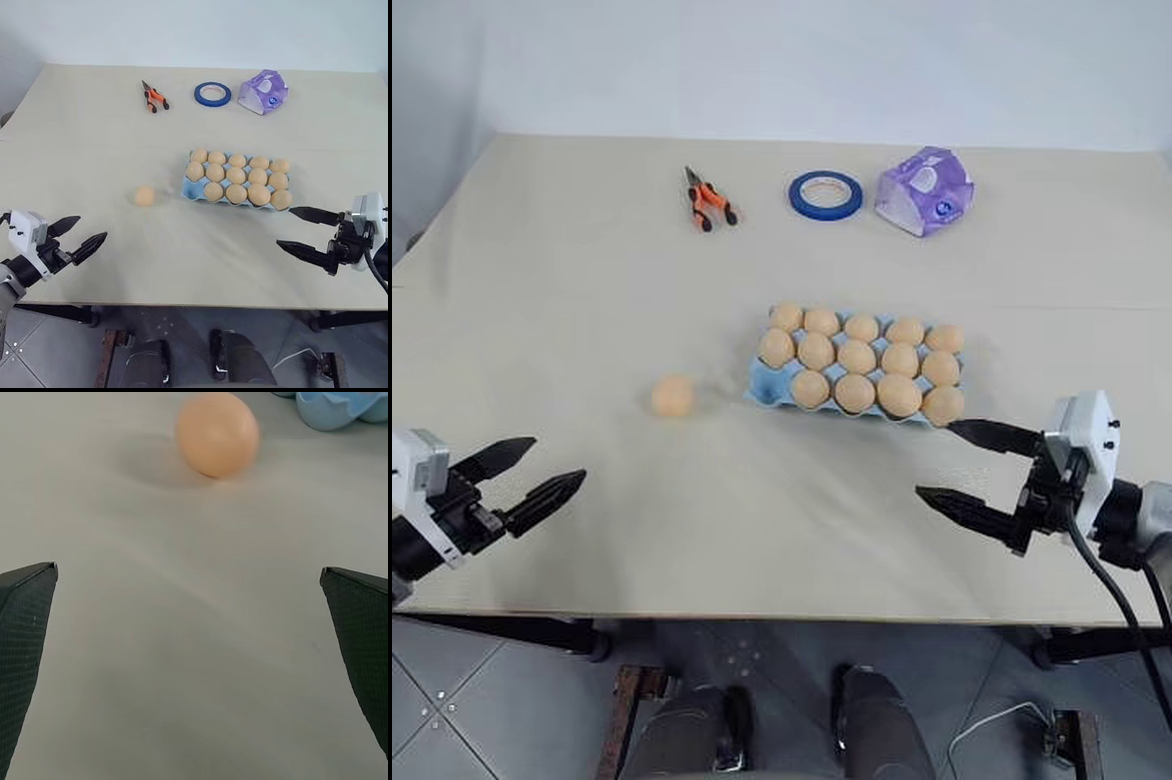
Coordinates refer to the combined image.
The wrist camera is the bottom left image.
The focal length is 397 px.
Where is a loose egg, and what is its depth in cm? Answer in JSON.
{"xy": [218, 434], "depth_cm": 18.5}
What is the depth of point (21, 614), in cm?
7.8
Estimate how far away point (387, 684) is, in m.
0.07
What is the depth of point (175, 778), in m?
0.09
